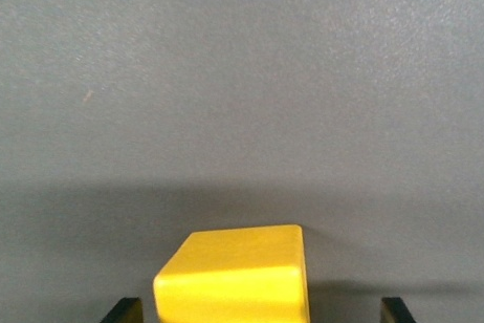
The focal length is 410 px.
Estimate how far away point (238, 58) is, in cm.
17.3
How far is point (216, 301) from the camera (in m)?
0.130
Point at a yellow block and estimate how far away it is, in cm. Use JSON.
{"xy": [232, 292], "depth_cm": 13.0}
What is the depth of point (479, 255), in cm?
18.1
